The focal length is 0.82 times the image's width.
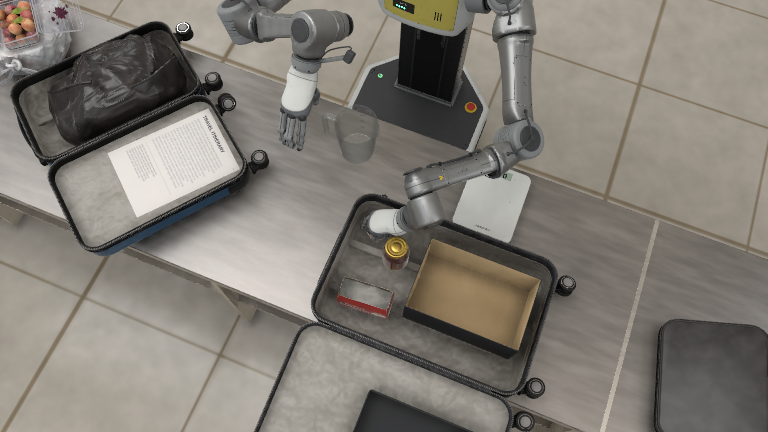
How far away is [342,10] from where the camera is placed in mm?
3016

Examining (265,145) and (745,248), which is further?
(745,248)

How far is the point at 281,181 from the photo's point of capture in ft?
5.941

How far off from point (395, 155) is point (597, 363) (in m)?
0.787

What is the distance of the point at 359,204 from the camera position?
5.488ft

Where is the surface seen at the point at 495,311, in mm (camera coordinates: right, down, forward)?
(291, 249, 1659)

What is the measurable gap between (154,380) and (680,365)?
1.803 meters

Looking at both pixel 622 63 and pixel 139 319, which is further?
pixel 622 63

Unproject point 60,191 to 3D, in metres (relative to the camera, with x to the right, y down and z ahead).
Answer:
(-0.862, -0.065, 1.693)

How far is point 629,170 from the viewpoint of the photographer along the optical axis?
273.2cm

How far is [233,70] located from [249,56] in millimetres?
1022

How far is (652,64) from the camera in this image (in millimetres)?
2932

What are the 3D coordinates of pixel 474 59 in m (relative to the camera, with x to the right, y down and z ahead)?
(0.417, -0.721, 2.927)

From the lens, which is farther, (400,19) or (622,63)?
(622,63)

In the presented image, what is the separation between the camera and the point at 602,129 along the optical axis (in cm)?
280.3

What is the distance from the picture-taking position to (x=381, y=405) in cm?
149.7

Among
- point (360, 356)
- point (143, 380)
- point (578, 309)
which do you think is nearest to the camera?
point (360, 356)

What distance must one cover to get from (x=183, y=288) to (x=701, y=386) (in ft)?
6.047

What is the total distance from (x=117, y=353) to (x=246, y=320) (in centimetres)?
50.3

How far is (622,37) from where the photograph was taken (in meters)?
2.985

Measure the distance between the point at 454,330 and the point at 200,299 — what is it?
1.292m

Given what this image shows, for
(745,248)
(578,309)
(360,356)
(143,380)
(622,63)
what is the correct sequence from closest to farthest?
(360,356) < (578,309) < (143,380) < (745,248) < (622,63)

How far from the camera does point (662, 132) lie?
2.802 metres
